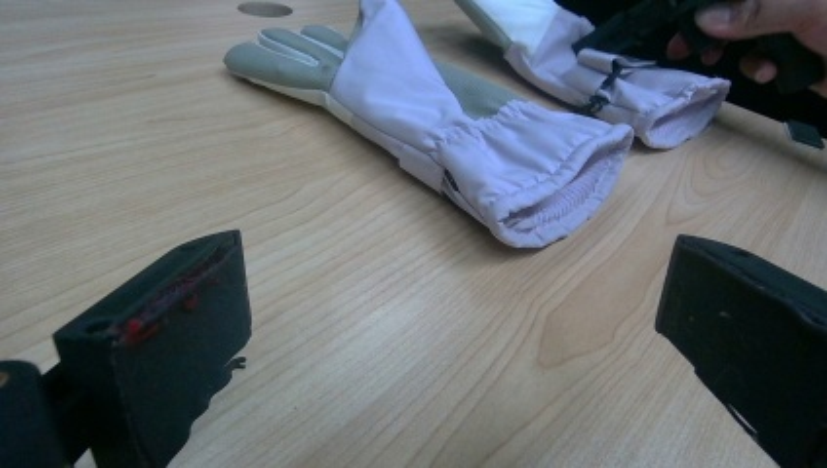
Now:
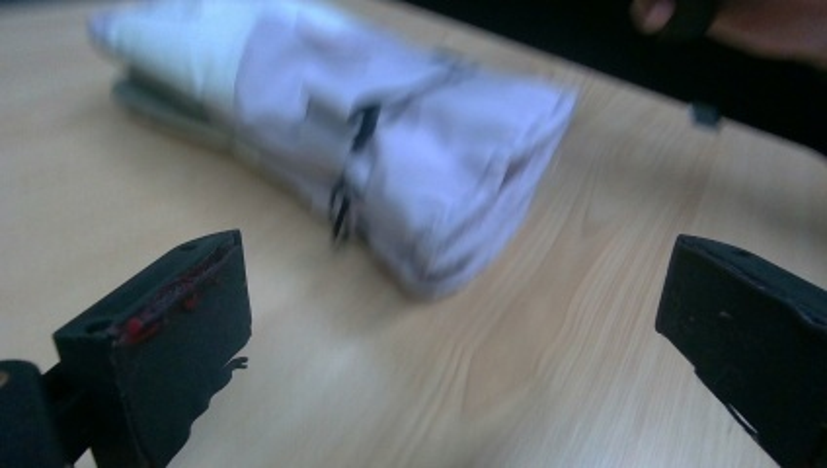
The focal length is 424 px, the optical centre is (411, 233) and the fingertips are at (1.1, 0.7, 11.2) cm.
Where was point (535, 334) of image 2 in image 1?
[614, 304]
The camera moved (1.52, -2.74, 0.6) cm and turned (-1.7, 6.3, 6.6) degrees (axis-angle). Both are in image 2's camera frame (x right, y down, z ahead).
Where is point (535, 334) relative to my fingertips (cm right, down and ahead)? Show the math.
Same point in image 1: (614, 304)
Lens distortion: small
Without the rotation = (614, 304) rotated by (1.7, -6.3, -6.6) degrees = (564, 268)
Disparity in y = 268 - 334 = -66 px
Pixels from centre = 268 - 233 = 35 px
Depth = (focal length * move down - pixels from centre * move ahead) / disparity = (424 * (-2.74) - 35 * 0.6) / (-66) = (-1161.76 - 21) / (-66) = -1182.76 / (-66) = 17.9 cm
Right of the camera = (x - centre x) * depth / focal length = (535 - 411) * 17.9 / 424 = 5.2 cm
Down from the camera = (y - centre y) * depth / focal length = (334 - 233) * 17.9 / 424 = 4.3 cm
From the fingertips = (right, down, depth) - fingertips = (5.2, 4.3, 17.9) - (1.1, 0.7, 11.2) = (4.1, 3.6, 6.7) cm
Would the fingertips close on that exact spot? no
